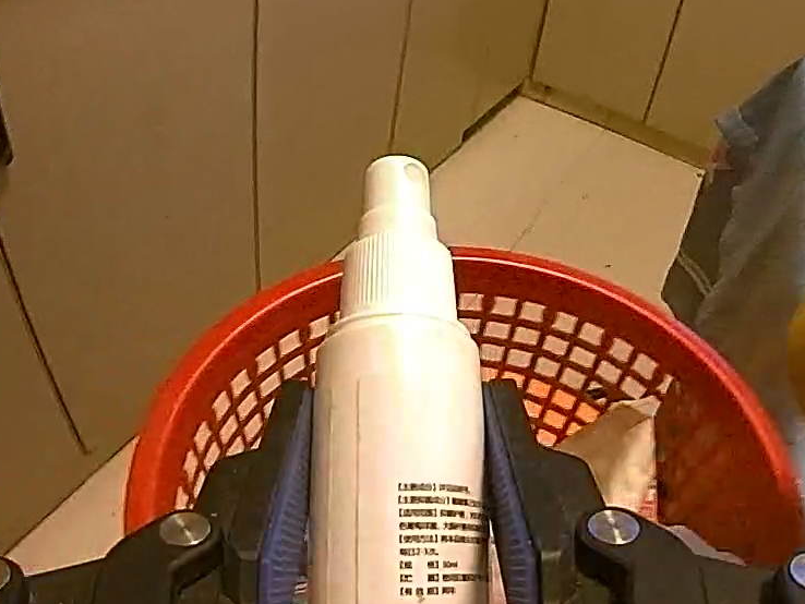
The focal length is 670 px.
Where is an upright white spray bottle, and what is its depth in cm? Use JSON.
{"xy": [401, 461], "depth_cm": 9.7}
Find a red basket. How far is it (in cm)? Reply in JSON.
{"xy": [230, 429], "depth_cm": 22.2}
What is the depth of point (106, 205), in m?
0.694
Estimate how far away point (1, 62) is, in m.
0.500
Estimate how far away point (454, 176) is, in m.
1.577
